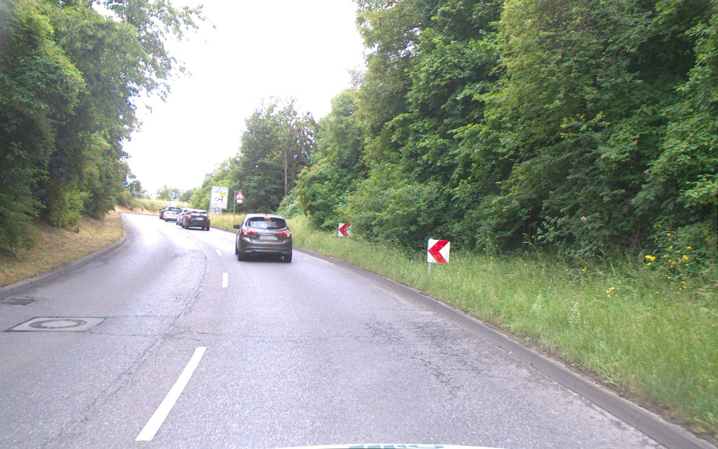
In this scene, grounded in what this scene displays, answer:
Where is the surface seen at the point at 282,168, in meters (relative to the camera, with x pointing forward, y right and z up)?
(67.85, -9.32, 5.59)

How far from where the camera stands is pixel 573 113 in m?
11.7

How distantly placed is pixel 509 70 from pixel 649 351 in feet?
24.2

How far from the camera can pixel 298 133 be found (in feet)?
229

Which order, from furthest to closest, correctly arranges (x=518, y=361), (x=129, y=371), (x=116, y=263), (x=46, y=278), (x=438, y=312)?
(x=116, y=263) > (x=46, y=278) > (x=438, y=312) > (x=518, y=361) > (x=129, y=371)

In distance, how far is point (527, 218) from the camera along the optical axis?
1352 cm

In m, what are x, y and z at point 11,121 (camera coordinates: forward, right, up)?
(14.75, -8.64, 2.31)

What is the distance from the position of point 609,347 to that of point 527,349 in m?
1.17

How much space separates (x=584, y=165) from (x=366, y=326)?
5547 mm

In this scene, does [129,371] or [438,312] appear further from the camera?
[438,312]

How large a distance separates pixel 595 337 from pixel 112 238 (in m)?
23.9

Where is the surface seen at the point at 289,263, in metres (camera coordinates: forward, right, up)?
(19.76, -2.46, -1.32)

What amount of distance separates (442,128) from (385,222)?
3.28m

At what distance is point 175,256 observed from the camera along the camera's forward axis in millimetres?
20346

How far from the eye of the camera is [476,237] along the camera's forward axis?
15.6 metres

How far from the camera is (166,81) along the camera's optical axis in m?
20.6

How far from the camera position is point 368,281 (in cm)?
1491

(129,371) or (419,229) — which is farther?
(419,229)

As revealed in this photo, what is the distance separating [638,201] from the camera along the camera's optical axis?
9.92 metres

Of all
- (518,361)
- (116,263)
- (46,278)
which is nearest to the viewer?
(518,361)

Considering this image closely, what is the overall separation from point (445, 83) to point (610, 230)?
7.88 meters

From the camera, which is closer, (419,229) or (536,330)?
(536,330)

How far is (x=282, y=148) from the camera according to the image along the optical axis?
66.1 metres
